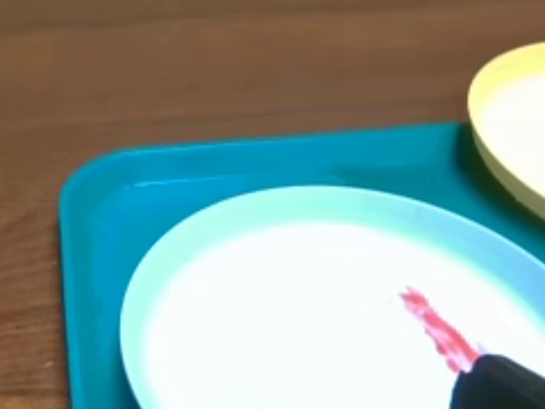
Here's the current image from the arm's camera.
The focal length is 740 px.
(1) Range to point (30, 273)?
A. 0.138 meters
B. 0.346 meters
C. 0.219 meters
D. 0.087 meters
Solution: B.
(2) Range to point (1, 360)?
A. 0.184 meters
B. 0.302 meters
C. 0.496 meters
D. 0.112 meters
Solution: B.
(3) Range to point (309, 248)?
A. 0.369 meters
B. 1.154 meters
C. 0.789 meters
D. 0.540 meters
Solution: A.
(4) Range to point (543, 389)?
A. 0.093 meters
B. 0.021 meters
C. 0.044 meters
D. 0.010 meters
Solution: A.
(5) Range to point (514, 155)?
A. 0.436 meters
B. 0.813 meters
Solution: A.
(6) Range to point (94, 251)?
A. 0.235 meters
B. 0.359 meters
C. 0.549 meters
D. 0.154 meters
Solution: B.
